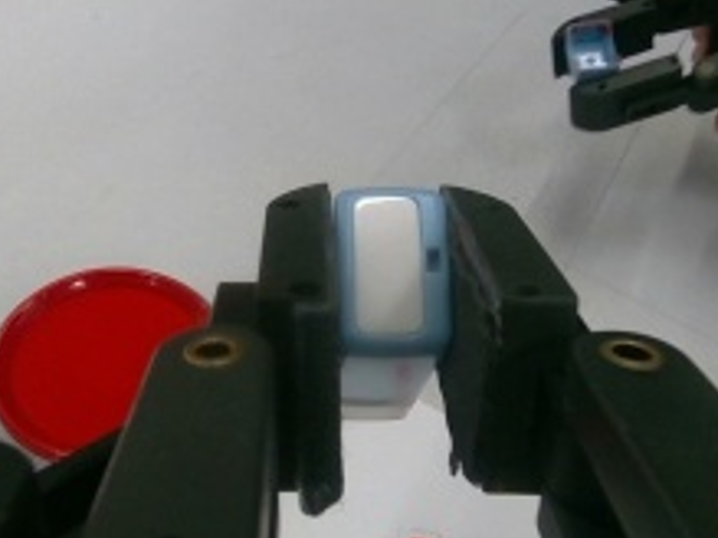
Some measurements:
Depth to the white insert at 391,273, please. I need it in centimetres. 10.5 cm
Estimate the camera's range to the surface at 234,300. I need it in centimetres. 9.6 cm
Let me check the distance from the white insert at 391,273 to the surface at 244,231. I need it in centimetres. 19.4 cm
